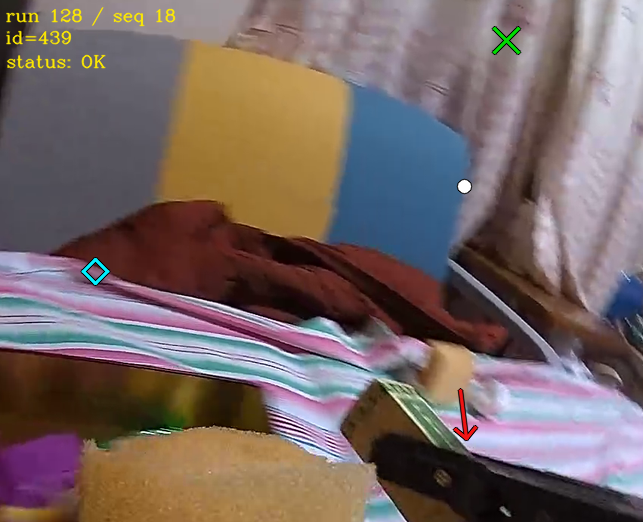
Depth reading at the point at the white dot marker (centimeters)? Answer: That's 123 cm.
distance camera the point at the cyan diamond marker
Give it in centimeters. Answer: Estimated at 44 cm.
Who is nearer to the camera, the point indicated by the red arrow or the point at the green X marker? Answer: I'd say the point indicated by the red arrow.
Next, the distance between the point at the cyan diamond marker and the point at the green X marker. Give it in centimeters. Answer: approx 132 cm
